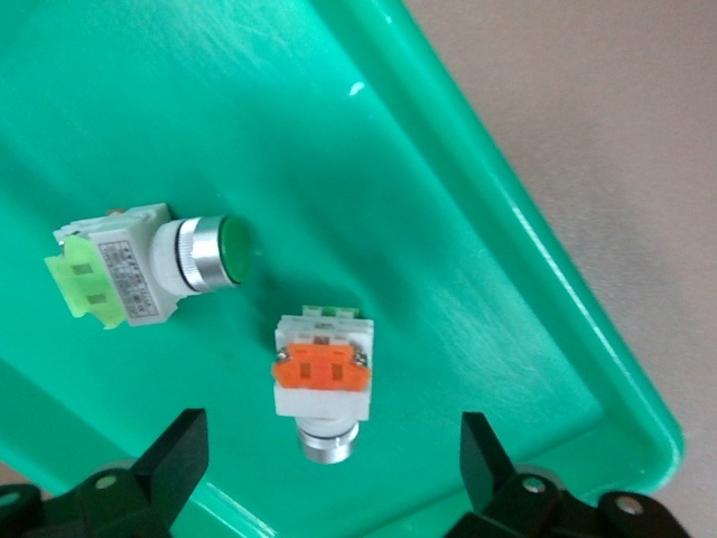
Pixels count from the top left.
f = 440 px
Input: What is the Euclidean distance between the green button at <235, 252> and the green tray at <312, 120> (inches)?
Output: They're about 2.1 in apart.
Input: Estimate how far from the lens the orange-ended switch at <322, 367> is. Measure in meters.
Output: 0.161 m or so.
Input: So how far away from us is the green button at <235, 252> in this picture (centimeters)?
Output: Close to 15.7 cm.
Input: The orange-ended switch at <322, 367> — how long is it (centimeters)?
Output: Around 3.5 cm long.
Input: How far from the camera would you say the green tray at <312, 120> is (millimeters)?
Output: Roughly 151 mm from the viewpoint.
